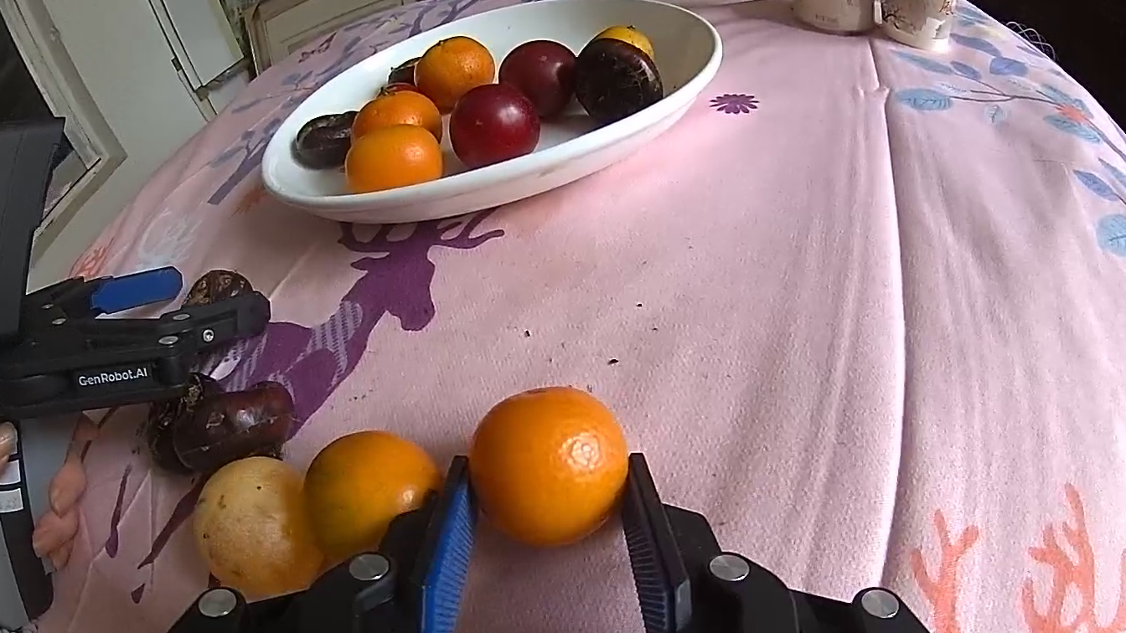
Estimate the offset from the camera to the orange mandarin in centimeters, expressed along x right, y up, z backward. 0.0, -2.5, -10.2
